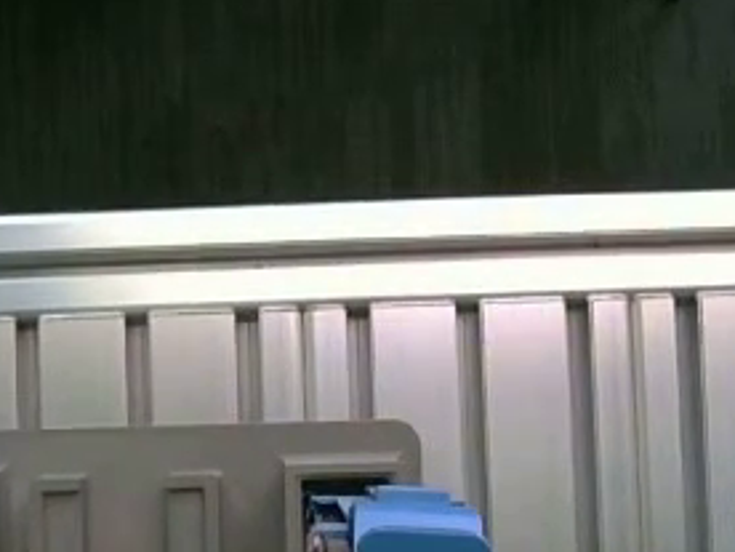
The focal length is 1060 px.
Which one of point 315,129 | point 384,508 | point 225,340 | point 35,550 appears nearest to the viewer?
point 384,508

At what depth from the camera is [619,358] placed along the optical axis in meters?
0.383

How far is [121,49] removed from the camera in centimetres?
123.2

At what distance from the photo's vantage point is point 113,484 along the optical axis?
35.7 cm

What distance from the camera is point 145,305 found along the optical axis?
0.377 m

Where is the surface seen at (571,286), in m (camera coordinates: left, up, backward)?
(-0.073, -0.005, -0.386)

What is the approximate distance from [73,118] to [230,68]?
7.37 inches

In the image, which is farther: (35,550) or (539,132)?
(539,132)

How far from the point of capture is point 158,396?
1.217ft

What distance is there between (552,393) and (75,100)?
0.959 m

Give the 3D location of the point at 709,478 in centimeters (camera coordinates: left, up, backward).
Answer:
(-12.4, -7.3, -37.8)

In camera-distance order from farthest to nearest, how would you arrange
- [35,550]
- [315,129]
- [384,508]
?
1. [315,129]
2. [35,550]
3. [384,508]

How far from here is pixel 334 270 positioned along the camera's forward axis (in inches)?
15.07

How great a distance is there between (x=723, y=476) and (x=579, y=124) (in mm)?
912

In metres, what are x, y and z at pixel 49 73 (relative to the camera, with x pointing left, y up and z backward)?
(0.362, 0.228, -1.223)

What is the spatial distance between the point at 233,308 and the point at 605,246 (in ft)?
0.451

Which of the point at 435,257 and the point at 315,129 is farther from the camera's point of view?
the point at 315,129

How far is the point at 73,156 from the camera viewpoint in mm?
1208

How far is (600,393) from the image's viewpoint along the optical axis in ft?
1.249

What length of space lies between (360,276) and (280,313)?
0.032m

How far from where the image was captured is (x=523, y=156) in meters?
1.240

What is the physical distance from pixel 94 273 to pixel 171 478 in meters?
0.081
